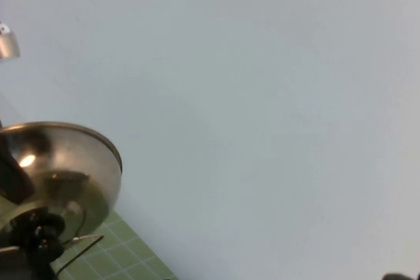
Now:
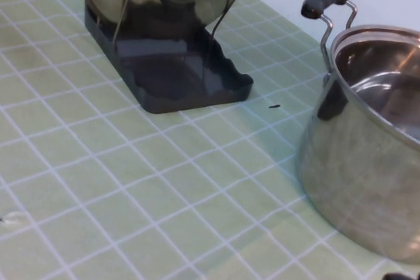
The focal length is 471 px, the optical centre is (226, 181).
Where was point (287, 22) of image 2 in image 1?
[142, 245]
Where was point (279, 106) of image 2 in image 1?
out of view
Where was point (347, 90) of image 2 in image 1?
out of view
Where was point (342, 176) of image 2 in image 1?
out of view
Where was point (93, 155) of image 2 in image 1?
out of view
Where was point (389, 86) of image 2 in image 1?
out of view
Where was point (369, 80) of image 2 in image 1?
out of view
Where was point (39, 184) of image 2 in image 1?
out of view
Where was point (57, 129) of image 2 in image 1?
out of view
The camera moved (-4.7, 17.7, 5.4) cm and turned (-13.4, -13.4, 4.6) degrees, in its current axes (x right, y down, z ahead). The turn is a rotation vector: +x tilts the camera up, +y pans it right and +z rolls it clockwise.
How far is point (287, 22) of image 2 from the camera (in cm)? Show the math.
Same point in image 1: (142, 245)
Lens distortion: small
Corrected for the turn = (142, 245) rotated by (13.4, 13.4, -4.6) degrees = (254, 136)
Disparity in y = 136 - 22 = 114 px
Pixels from centre = 136 - 181 = -45 px
Depth = (focal length · move down - pixels from centre · move ahead) / disparity = (471 · 17.7 - (-45) · 5.4) / 114 = (8336.7 - (-243)) / 114 = 8579.7 / 114 = 75.3 cm
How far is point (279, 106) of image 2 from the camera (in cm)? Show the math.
Same point in image 1: out of view, so can't triangulate
Estimated depth ≈ 59.1 cm
